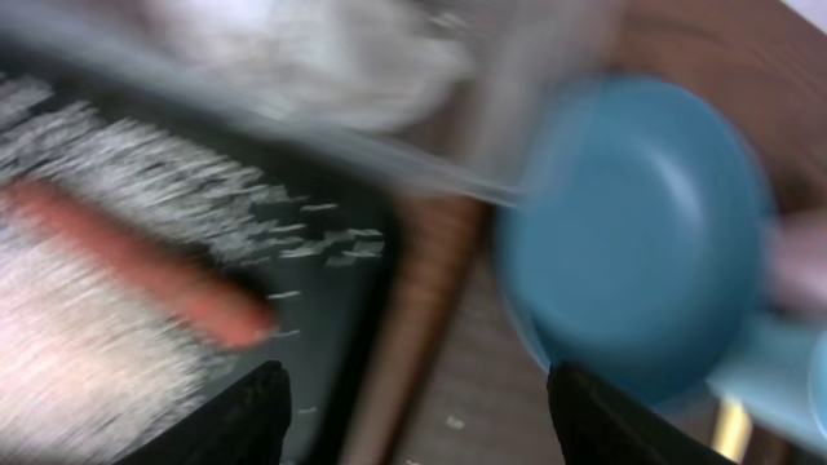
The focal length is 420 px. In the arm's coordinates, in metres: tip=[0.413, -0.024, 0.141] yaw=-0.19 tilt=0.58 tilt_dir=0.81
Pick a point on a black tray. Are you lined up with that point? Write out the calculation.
Black tray: pixel (337, 309)
Where the gripper would land: (326, 299)
Offset right in the image ≈ 0.006 m
Offset up in the image ≈ -0.006 m
Image right, in the arm's axes = (cos(yaw), sin(yaw)) = (cos(-0.19), sin(-0.19)) = (0.982, -0.189)
Image up, in the arm's axes = (-sin(yaw), cos(yaw)) = (0.189, 0.982)
Move = offset right * image right + offset up * image up = 0.006 * (0.982, -0.189) + (-0.006) * (0.189, 0.982) = (0.005, -0.007) m
Target = tip + move = (0.413, -0.024) + (0.005, -0.007) = (0.418, -0.031) m
Distance to move = sqrt(0.005^2 + (-0.007)^2) = 0.009 m
Lined up (within 0.02 m)? 0.009 < 0.02, so yes
